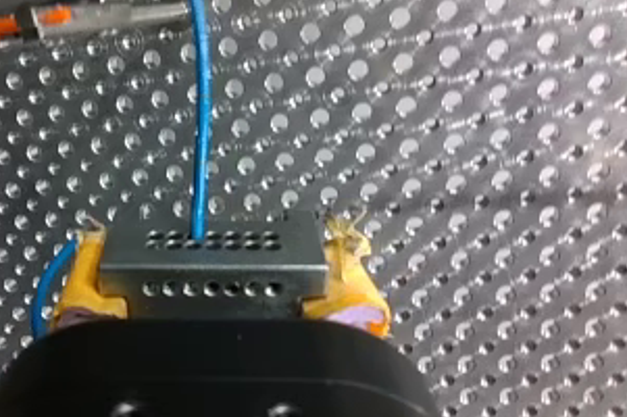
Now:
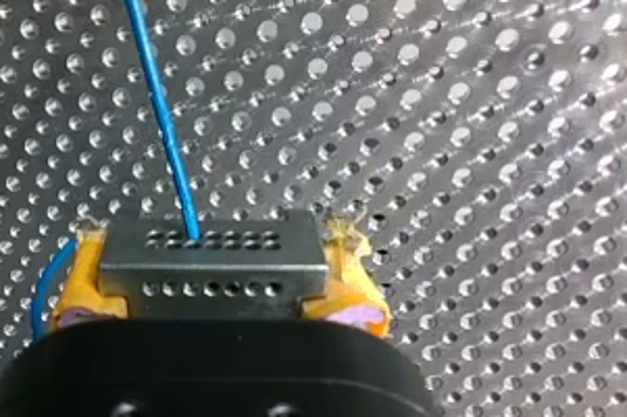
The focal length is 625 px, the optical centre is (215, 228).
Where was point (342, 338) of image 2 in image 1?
on the gripper
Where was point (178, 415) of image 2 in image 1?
on the gripper
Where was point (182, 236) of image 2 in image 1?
on the gripper
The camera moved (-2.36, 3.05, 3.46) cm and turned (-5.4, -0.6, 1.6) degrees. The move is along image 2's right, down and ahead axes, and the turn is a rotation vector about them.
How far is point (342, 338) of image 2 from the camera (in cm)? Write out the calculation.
In image 1: it moves with the camera, so can't triangulate
Depth by eye ≈ 9.2 cm
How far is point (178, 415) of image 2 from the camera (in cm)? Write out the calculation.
In image 1: it moves with the camera, so can't triangulate
Depth by eye ≈ 7.7 cm
